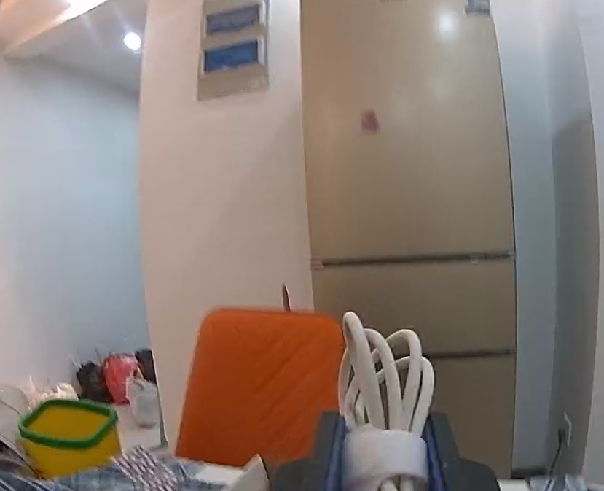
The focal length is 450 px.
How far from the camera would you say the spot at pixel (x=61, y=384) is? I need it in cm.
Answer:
about 261 centimetres
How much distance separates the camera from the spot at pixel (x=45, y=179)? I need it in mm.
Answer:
about 2778 millimetres
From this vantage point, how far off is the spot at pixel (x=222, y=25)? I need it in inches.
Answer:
about 71 inches
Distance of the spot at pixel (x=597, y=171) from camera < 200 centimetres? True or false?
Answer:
true
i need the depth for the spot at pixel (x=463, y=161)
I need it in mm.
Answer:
about 1047 millimetres
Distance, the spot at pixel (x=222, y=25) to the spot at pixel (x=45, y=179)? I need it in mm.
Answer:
about 1802 millimetres
